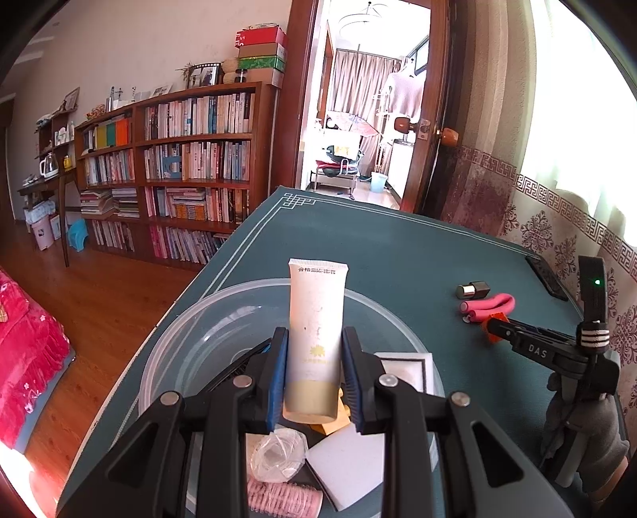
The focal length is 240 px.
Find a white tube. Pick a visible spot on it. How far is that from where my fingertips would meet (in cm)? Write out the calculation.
Where the fingertips would meet: at (312, 335), depth ≈ 13.1 cm
White tube: at (316, 314), depth ≈ 10.9 cm
Forward = object depth - fingertip depth = 10.9 - 13.1 = -2.2 cm
Right of the fingertips ≈ 0.2 cm
Down from the fingertips ≈ -1.6 cm
Total distance = √(forward² + right² + down²) = √((-2.2)² + 0.2² + (-1.6)²) = 2.7 cm
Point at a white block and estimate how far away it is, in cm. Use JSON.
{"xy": [350, 466], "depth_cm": 11.0}
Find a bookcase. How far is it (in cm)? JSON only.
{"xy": [191, 159], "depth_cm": 108.0}
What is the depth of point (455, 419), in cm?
5.4
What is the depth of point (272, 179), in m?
1.270
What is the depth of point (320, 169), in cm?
283.6
